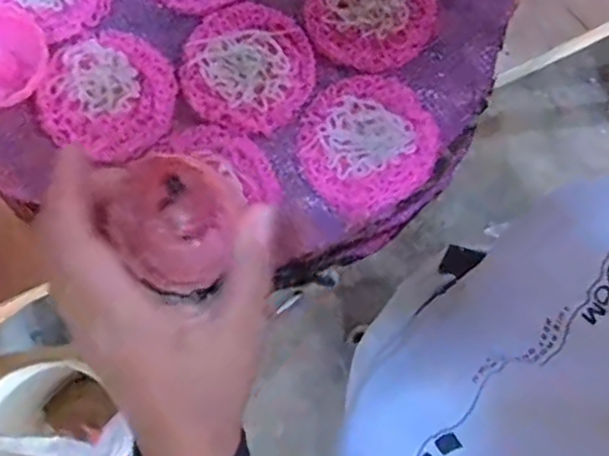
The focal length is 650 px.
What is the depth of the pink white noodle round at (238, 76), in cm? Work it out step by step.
Edge pixels: (178, 72), (315, 72)
Real size: about 8.2 cm
Size in pixels = 315 - 178 = 137 px
Distance = focal length * real size / size in pixels = 650 * 8.2 / 137 = 38.9 cm
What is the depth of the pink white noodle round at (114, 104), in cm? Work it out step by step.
Edge pixels: (34, 95), (177, 95)
Real size: about 8.3 cm
Size in pixels = 177 - 34 = 143 px
Distance = focal length * real size / size in pixels = 650 * 8.3 / 143 = 37.7 cm
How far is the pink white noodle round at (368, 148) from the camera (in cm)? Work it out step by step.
Edge pixels: (310, 185), (420, 100)
Real size: about 7.9 cm
Size in pixels = sqrt((420 - 310)^2 + (185 - 100)^2) = 139 px
Distance = focal length * real size / size in pixels = 650 * 7.9 / 139 = 36.9 cm
